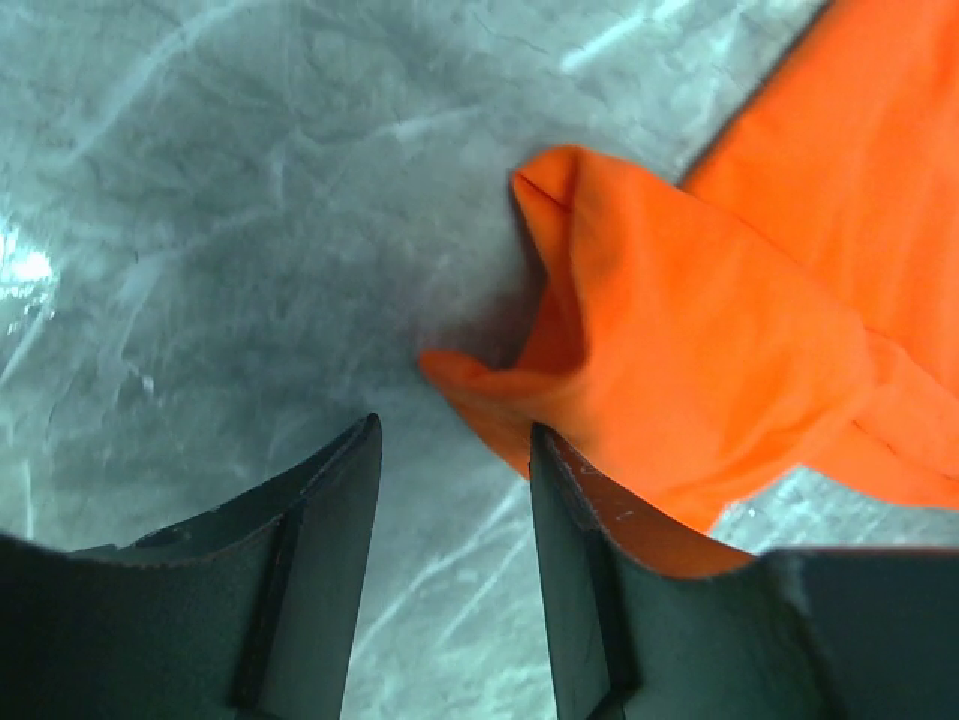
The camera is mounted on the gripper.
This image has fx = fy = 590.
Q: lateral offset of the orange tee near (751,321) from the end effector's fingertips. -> 86 mm to the right
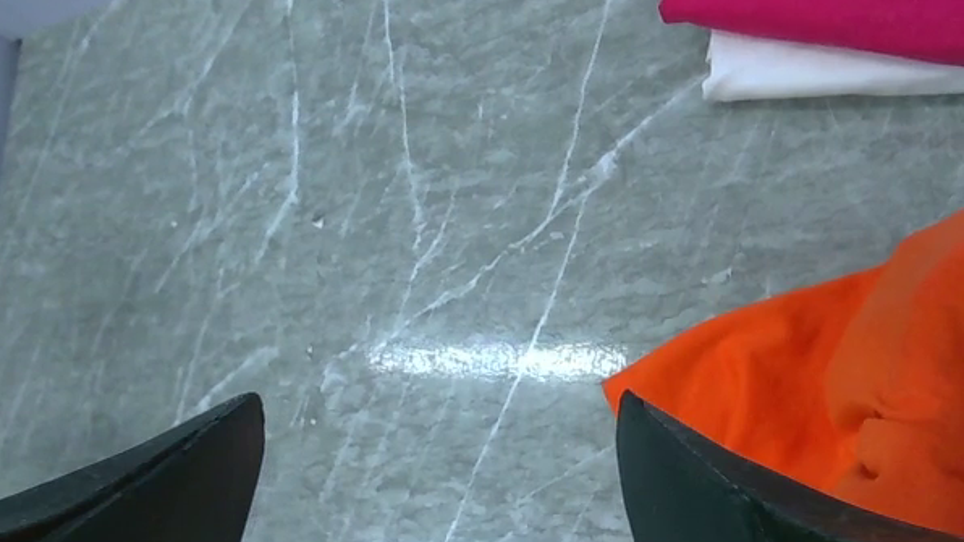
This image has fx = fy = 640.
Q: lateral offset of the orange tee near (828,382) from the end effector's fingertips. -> 168 mm to the right
